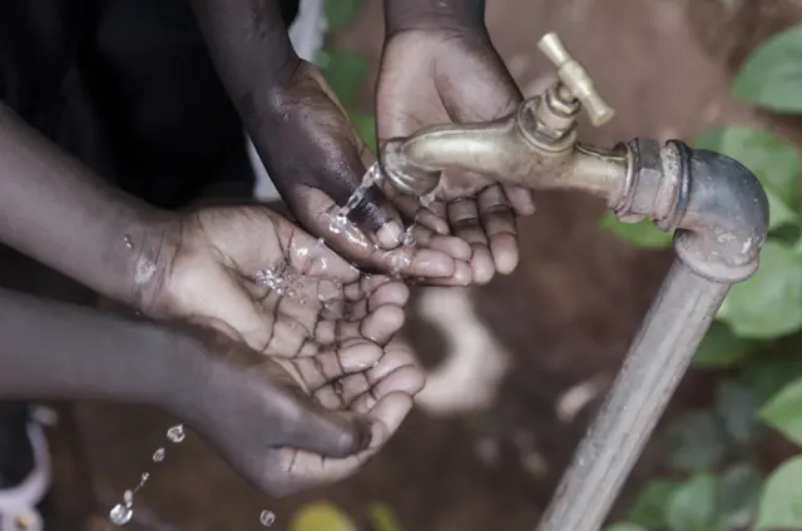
longest dimension the pipe elbow joint located at <698, 206>
2.2 inches

How wide is the pipe elbow joint located at <698, 206> where the fingers would close on it?
1.4 inches

What's the distance to the pipe elbow joint located at <698, 206> from the camera position?
18.1 inches

Please report the distance between the lens and the brass faucet located at <518, 140>.
17.9 inches

Let me know whether the brass faucet located at <518, 140> exceeds 1 inch in width.
Yes

